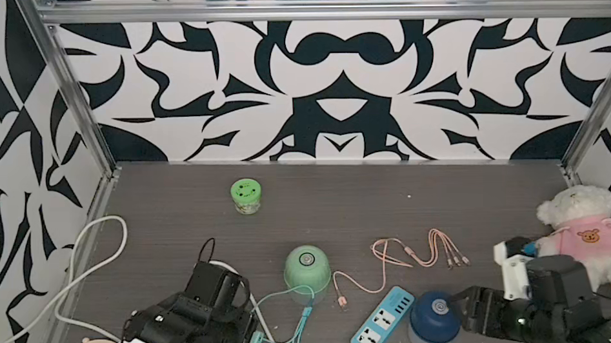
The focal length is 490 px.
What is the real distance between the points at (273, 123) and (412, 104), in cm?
33.0
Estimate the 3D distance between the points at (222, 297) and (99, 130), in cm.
73.2
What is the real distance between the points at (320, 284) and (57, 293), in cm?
54.8
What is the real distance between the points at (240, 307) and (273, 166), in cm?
61.3
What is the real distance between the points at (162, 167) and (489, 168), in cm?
83.1
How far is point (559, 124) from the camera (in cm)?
118.4
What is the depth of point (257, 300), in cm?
96.6
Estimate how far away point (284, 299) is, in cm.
94.6
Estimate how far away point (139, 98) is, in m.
1.114
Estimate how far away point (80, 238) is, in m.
1.127
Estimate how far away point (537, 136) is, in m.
1.215
